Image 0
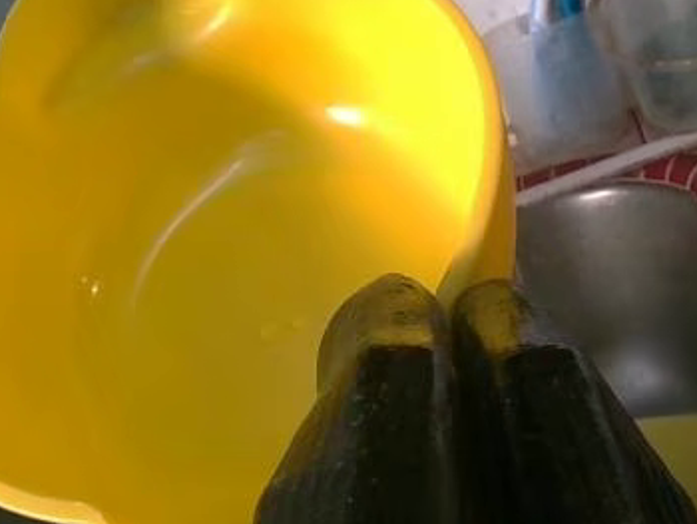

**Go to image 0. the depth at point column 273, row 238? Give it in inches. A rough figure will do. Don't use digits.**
seven inches

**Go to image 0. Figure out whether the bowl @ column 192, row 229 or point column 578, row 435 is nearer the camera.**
point column 578, row 435

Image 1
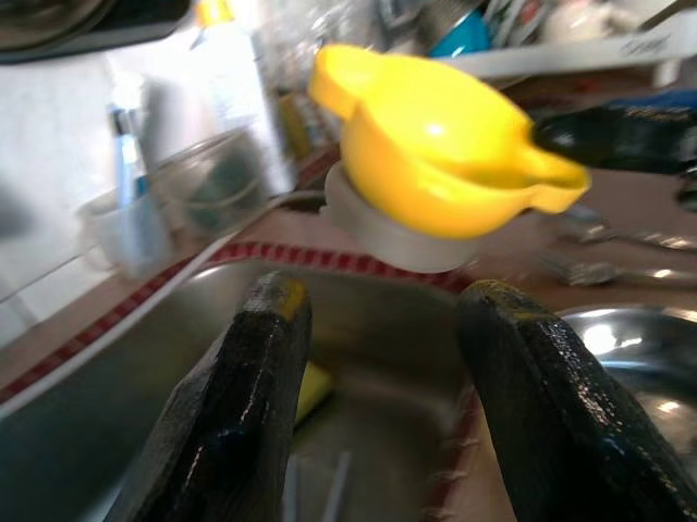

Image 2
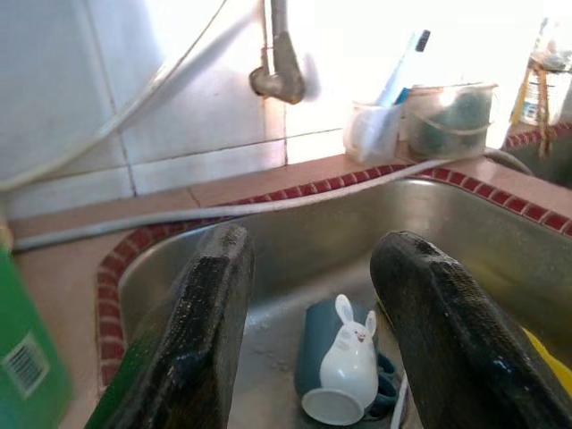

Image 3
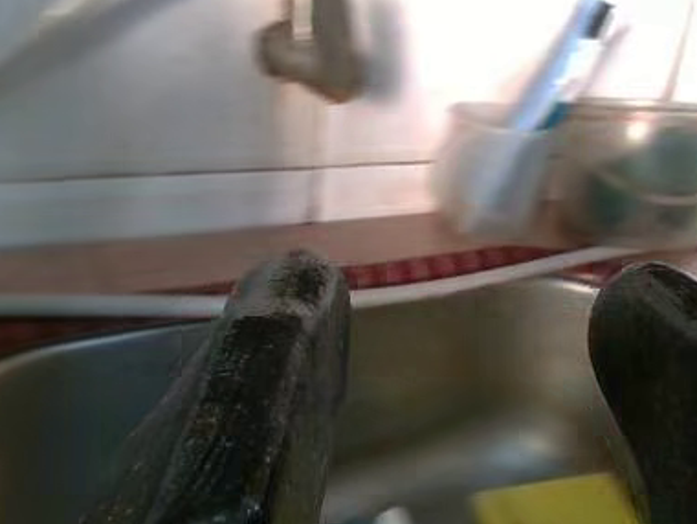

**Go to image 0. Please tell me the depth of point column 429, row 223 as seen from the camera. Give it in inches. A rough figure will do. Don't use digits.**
six inches

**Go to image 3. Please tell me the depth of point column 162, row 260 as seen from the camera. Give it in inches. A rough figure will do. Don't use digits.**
sixteen inches

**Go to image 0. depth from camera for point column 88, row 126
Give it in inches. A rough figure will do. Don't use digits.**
seven inches

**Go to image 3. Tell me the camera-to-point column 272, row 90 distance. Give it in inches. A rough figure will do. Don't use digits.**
seventeen inches

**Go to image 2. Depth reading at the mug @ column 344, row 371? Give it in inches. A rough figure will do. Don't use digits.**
thirteen inches

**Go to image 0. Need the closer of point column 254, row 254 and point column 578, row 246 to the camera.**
point column 254, row 254

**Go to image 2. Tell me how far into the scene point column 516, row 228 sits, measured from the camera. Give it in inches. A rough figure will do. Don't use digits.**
fifteen inches

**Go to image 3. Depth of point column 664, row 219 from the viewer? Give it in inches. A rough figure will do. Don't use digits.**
eighteen inches

